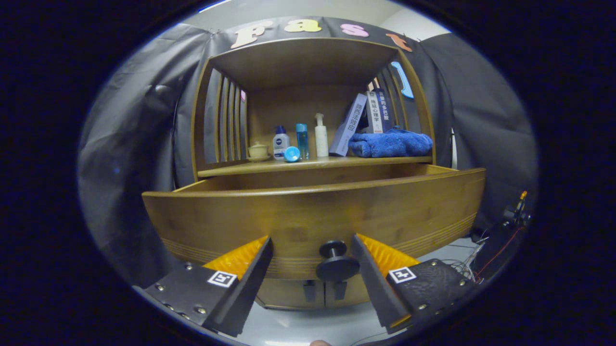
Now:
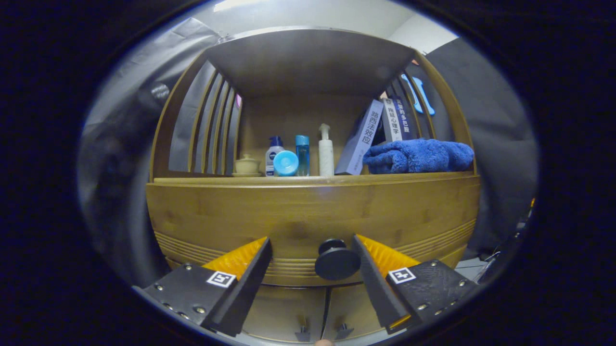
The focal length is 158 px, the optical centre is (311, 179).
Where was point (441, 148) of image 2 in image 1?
[397, 140]
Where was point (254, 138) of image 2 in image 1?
[260, 126]
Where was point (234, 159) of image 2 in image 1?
[246, 146]
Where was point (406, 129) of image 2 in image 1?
[386, 118]
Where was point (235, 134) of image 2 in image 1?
[245, 125]
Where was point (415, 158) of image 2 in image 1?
[375, 148]
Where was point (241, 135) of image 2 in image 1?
[250, 124]
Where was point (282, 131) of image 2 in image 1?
[284, 119]
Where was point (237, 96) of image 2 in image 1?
[242, 91]
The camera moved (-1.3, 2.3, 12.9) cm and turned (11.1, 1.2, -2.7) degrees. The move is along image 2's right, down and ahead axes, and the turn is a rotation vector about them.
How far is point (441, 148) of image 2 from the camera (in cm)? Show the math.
Same point in image 1: (397, 140)
Lens distortion: too large to triangulate
Estimated depth ≈ 16.7 cm
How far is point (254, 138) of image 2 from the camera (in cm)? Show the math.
Same point in image 1: (260, 126)
Lens distortion: too large to triangulate
Estimated depth ≈ 50.8 cm
